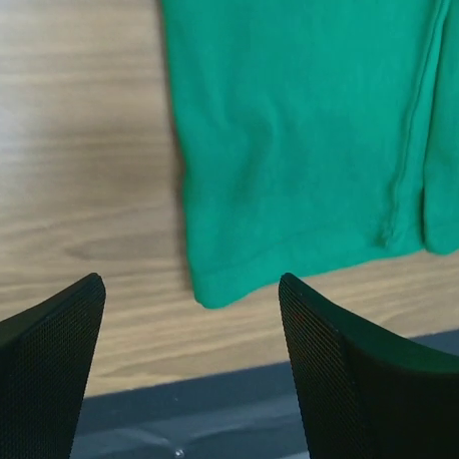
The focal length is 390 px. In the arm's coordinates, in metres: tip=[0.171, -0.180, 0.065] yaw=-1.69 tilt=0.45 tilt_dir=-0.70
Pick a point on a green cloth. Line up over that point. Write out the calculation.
Green cloth: pixel (350, 127)
Going straight down, the gripper lands at: (165, 213)
Offset right in the image ≈ 0.092 m
Offset up in the image ≈ 0.038 m
Image right, in the arm's axes = (cos(yaw), sin(yaw)) = (cos(-1.69), sin(-1.69)) = (-0.119, -0.993)
Image up, in the arm's axes = (-sin(yaw), cos(yaw)) = (0.993, -0.119)
Move = offset right × image right + offset up × image up = 0.092 × (-0.119, -0.993) + 0.038 × (0.993, -0.119) = (0.027, -0.096) m
New position = tip + move = (0.171, -0.180) + (0.027, -0.096) = (0.198, -0.276) m
Distance to move = √(0.027² + (-0.096)²) = 0.100 m
Already lined up (within 0.02 m)? 0.100 ≥ 0.02, so no
